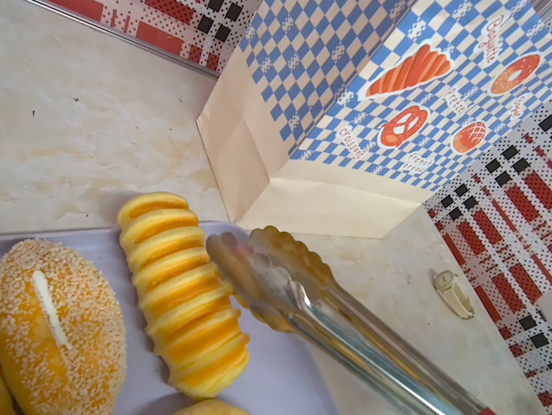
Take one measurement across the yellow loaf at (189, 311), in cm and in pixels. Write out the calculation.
Real size ≈ 14.2 cm
Edge pixels: (145, 194), (220, 392)
Size in the image = √((220 - 145)² + (392 - 194)²) = 212 px
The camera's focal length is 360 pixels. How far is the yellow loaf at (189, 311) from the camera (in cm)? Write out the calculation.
Distance = focal length · real size / size in the image = 360 · 14.2 / 212 = 24.1 cm
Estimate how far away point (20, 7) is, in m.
0.378
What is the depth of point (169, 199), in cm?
27.8
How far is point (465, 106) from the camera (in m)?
0.346
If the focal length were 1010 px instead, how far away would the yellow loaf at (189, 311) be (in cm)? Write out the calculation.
Distance = focal length · real size / size in the image = 1010 · 14.2 / 212 = 67.7 cm
